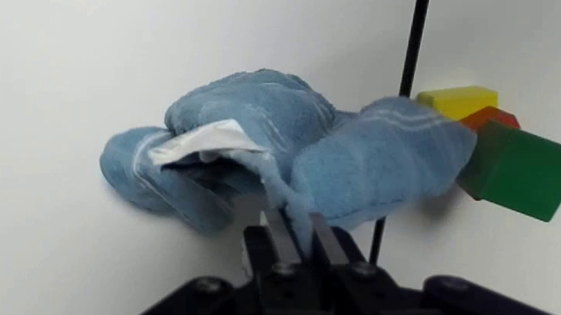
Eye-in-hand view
Input: What's the depth to pixel (472, 90) in mm?
Output: 506
Input: Give me the range from the camera to pixel (78, 205). Report lengths in mm.
Output: 566
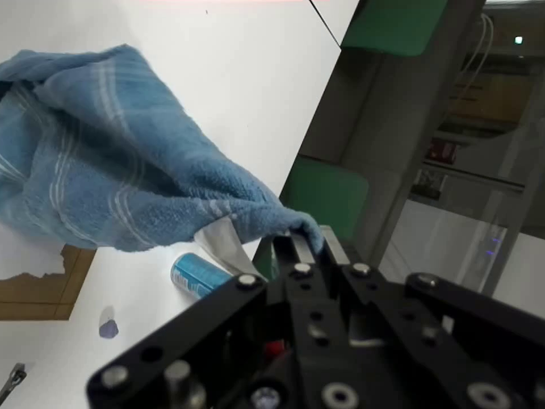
Input: What's the depth to pixel (456, 257) in mm?
Output: 2284
Input: Give me the range from the camera to pixel (225, 149). Report lengths in mm.
Output: 730
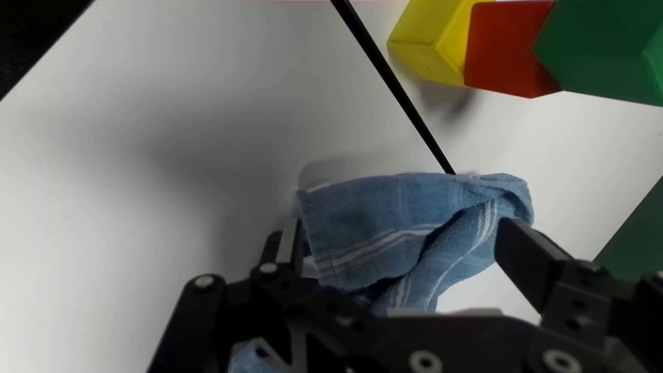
Input: What's the depth to the black linkage at (327, 311) in mm?
Output: 91
Input: Give me the range from the camera to the cloth at (373, 222). Report lengths in mm.
Output: 282
